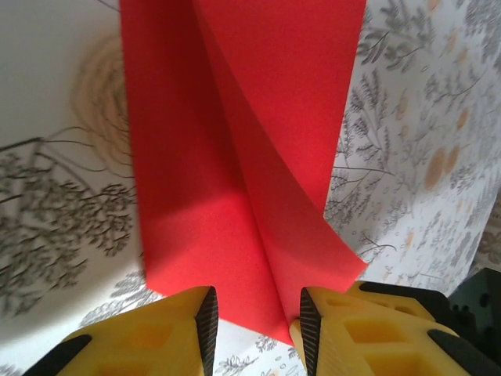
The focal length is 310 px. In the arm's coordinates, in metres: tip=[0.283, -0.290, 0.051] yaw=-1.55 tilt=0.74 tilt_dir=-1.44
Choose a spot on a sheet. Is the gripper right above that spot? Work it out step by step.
Sheet: pixel (234, 156)
Going straight down, the gripper lands at: (201, 256)
Offset right in the picture: about 0.016 m
Offset up in the picture: about 0.037 m
Picture right, in the arm's axes = (cos(yaw), sin(yaw)) = (cos(-1.55), sin(-1.55)) = (0.021, -1.000)
Picture up, in the arm's axes = (-sin(yaw), cos(yaw)) = (1.000, 0.021)
Move = offset right * picture right + offset up * picture up = 0.016 * (0.021, -1.000) + 0.037 * (1.000, 0.021) = (0.037, -0.015) m
Target = tip + move = (0.283, -0.290) + (0.037, -0.015) = (0.320, -0.305) m
Length of the move = sqrt(0.037^2 + (-0.015)^2) = 0.040 m
Lined up (within 0.02 m)? 0.040 >= 0.02, so no
